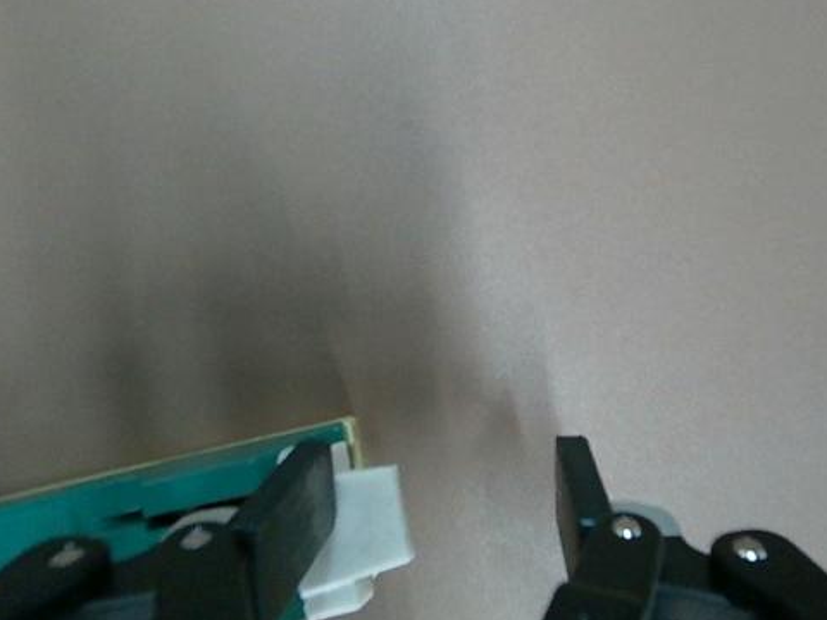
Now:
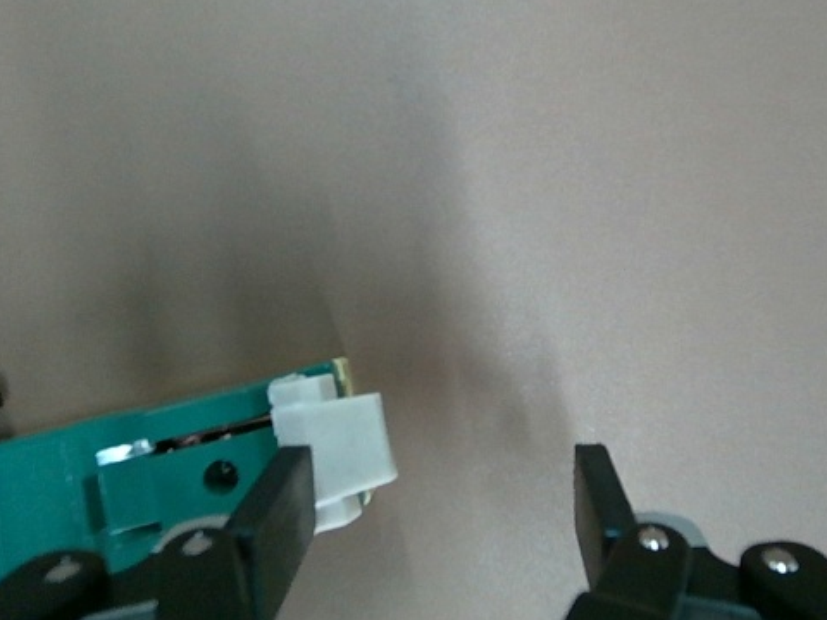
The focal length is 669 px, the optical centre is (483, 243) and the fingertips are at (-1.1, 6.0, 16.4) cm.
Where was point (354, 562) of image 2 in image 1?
out of view
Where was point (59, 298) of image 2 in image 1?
[50, 351]
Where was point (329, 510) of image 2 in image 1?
[340, 593]
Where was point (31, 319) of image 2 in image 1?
[20, 373]
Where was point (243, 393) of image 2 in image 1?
[250, 463]
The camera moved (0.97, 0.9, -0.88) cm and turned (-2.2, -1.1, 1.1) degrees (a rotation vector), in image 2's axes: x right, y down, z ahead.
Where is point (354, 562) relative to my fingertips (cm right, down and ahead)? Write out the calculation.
In image 1: out of view, so can't triangulate
Depth by eye ≈ 20.9 cm
Right of the camera = (x - centre x) * depth / focal length = (354 - 483) * 20.9 / 669 = -4.0 cm
Down from the camera = (y - centre y) * depth / focal length = (562 - 243) * 20.9 / 669 = 10.0 cm
From the fingertips = (right, down, depth) - fingertips = (-4.0, 10.0, 20.9) - (-1.1, 6.0, 16.4) = (-2.9, 4.0, 4.5) cm
Between the fingers? no
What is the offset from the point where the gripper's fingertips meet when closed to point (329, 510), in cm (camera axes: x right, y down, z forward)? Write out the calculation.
In image 1: (340, 593)
Lens distortion: small
Without the rotation = (340, 593) rotated by (2.2, 1.1, -1.1) degrees = (362, 562)
Parallax in y = 562 - 510 = 52 px
Pixels from centre = 562 - 243 = 319 px
Depth = (focal length * move down - pixels from centre * move ahead) / parallax = (669 * 0.9 - 319 * (-0.88)) / 52 = (602.1 - (-280.72)) / 52 = 882.82 / 52 = 17.0 cm
Right of the camera = (x - centre x) * depth / focal length = (329 - 483) * 17.0 / 669 = -3.9 cm
Down from the camera = (y - centre y) * depth / focal length = (510 - 243) * 17.0 / 669 = 6.8 cm
From the fingertips = (right, down, depth) - fingertips = (-3.9, 6.8, 17.0) - (-1.1, 6.0, 16.4) = (-2.8, 0.8, 0.6) cm
Between the fingers? maybe
